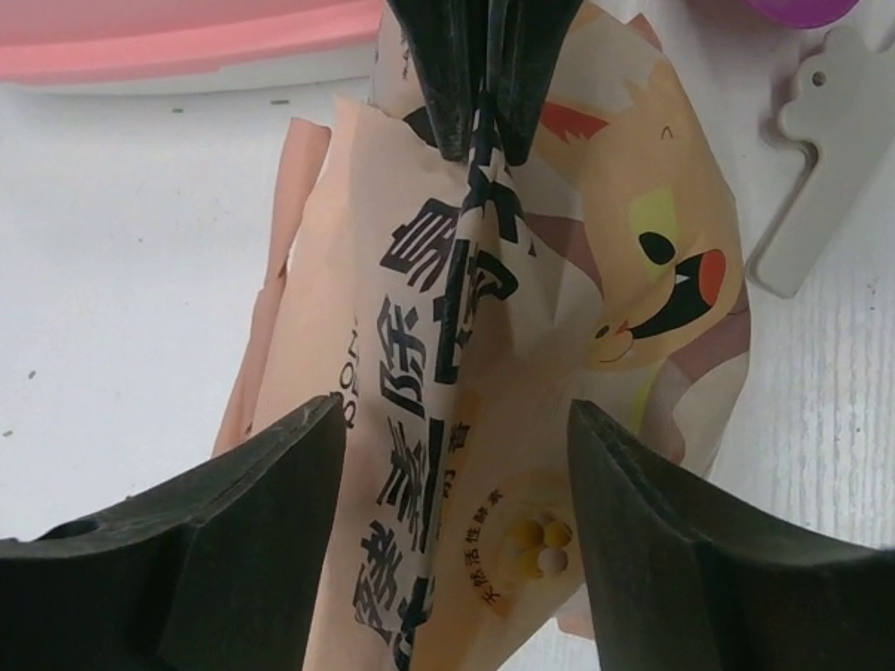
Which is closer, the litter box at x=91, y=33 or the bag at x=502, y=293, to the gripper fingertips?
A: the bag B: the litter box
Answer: A
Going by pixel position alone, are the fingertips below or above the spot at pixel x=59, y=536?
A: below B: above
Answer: B
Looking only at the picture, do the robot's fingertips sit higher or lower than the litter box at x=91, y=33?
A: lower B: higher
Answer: A
